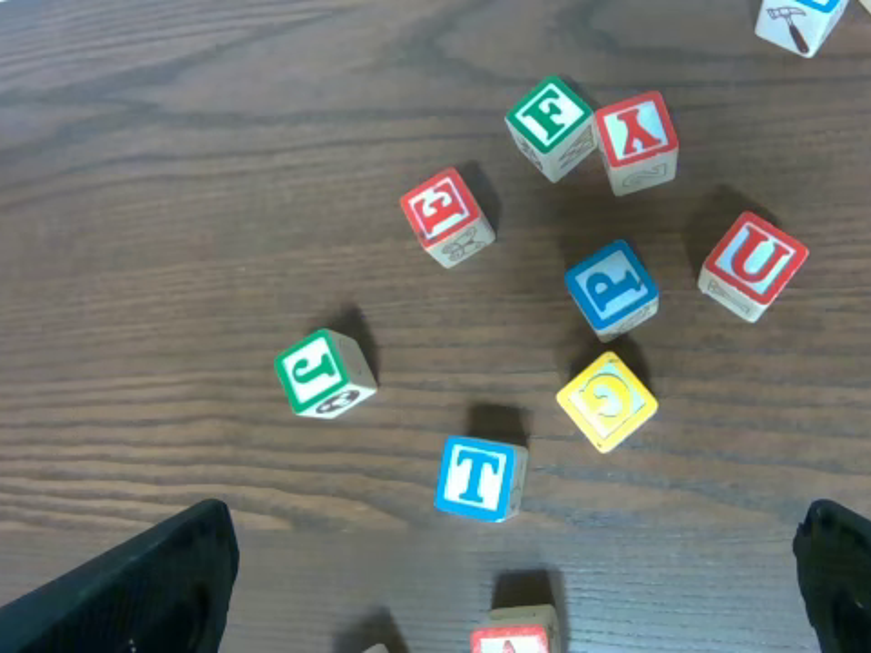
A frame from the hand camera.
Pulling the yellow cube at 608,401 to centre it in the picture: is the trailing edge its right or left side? right
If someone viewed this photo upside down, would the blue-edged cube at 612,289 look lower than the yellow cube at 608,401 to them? yes
